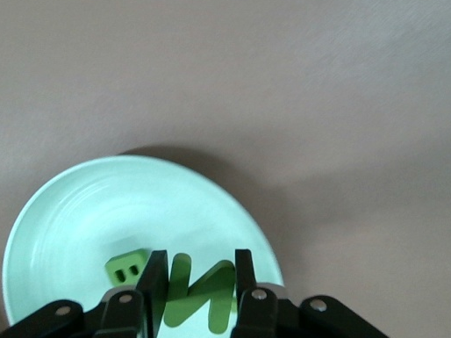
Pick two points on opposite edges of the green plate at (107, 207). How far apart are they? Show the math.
Physical span ≈ 16.1 cm
Edges: (6, 248), (246, 213)
Span in pixels = √((246 - 6)² + (248 - 213)²) = 243 px
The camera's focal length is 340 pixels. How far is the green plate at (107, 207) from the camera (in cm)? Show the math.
Distance = focal length · physical span / span in pixels = 340 · 16.1 / 243 = 22.5 cm
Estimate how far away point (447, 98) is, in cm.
19.5
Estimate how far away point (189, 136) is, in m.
0.218
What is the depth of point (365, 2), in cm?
19.2
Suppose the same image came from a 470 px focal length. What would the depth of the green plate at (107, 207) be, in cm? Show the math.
Distance = focal length · physical span / span in pixels = 470 · 16.1 / 243 = 31.1 cm
